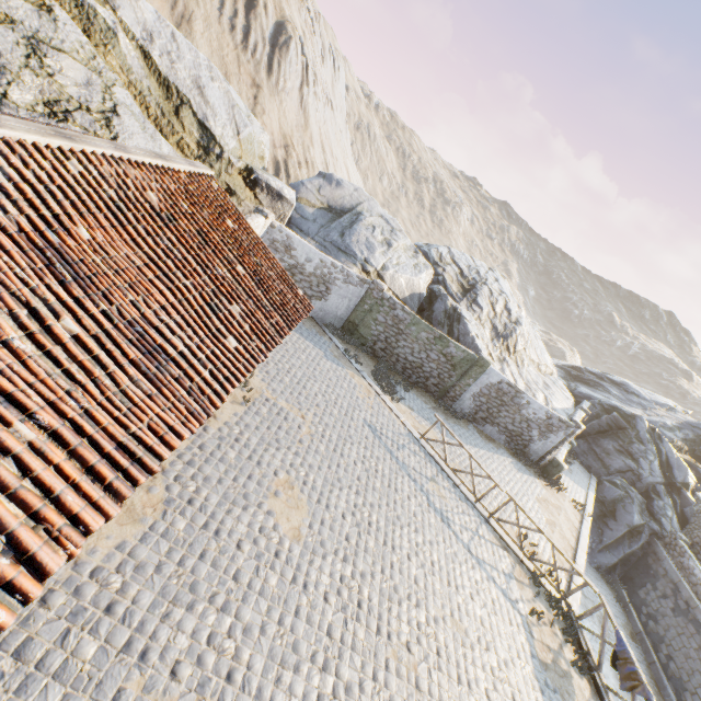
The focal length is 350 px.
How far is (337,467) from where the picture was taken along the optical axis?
32.7ft

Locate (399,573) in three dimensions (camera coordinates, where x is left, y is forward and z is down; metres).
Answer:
(-1.16, 8.32, 5.29)

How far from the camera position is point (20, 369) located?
121 inches

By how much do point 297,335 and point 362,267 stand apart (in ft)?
17.0

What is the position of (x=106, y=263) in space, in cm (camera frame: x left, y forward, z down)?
(317, 455, -113)

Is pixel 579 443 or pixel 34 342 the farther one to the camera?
pixel 579 443

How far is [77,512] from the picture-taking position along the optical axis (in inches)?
113

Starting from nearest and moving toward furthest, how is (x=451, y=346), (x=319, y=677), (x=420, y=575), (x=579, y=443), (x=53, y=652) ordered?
(x=53, y=652) < (x=319, y=677) < (x=420, y=575) < (x=451, y=346) < (x=579, y=443)

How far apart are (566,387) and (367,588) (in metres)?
28.6

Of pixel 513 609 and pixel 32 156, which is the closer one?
pixel 32 156

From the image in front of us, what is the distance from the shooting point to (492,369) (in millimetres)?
17203

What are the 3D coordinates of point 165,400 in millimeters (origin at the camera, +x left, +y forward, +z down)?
(2205, 4188, 595)

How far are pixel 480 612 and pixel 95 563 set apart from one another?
861cm

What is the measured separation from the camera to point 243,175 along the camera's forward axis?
14969 millimetres

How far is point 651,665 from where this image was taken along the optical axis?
16500 millimetres

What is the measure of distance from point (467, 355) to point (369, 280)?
19.6ft

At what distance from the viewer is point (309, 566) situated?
282 inches

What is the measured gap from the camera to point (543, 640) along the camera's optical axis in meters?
9.30

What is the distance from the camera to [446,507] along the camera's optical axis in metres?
11.4

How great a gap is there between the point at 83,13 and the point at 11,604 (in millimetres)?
15849

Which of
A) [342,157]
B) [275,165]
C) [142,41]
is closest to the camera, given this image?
[142,41]

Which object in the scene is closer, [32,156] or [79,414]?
[79,414]

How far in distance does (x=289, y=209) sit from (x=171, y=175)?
9.95m
